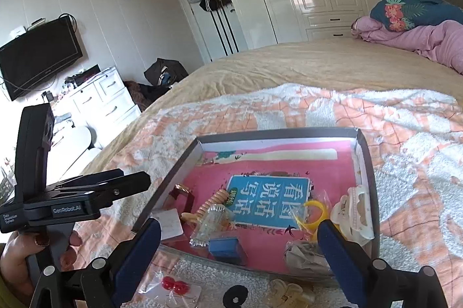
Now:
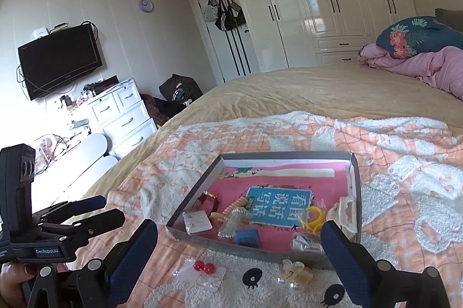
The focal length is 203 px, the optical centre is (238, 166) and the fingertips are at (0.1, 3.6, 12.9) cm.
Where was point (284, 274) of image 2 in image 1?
[276, 299]
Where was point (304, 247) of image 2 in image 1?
[302, 263]
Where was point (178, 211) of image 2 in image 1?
[145, 210]
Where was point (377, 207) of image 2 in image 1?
[394, 199]
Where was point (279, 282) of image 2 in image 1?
[270, 306]
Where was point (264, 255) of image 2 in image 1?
[249, 270]
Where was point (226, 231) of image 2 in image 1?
[200, 237]
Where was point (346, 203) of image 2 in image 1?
[357, 197]
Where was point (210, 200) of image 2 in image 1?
[184, 195]
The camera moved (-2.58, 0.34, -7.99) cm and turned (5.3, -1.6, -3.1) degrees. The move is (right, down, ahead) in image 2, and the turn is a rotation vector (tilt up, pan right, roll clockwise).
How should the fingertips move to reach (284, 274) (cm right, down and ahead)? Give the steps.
In image 1: (276, 299)
Lens distortion: too large to triangulate
Depth by eye ≈ 21.8 cm
Right of the camera ≈ 5.5 cm
Down from the camera ≈ 13.2 cm
Offset = (right, down, depth) - fingertips = (5.5, 13.2, 21.8) - (0.1, 3.6, 12.9) = (5.4, 9.6, 8.9) cm
Is that point where the fingertips would close? no
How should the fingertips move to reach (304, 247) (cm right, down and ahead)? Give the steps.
In image 1: (302, 263)
Lens distortion: large, but it has little effect on this depth
Corrected for the turn = (302, 263) rotated by (-5.3, 1.6, 3.1) degrees = (306, 292)
Shift in y = 292 - 247 = 45 px
Pixels from centre = 292 - 166 = 126 px
Depth = (focal length × move down - pixels from centre × move ahead) / shift = (203 × 0.34 - 126 × (-7.99)) / 45 = (69.02 - (-1006.74)) / 45 = 1075.76 / 45 = 23.9 cm
Right of the camera ≈ 8.5 cm
Down from the camera ≈ 10.6 cm
Offset = (right, down, depth) - fingertips = (8.5, 10.6, 23.9) - (0.1, 3.6, 12.9) = (8.4, 7.0, 11.0) cm
Is that point where the fingertips would close? no
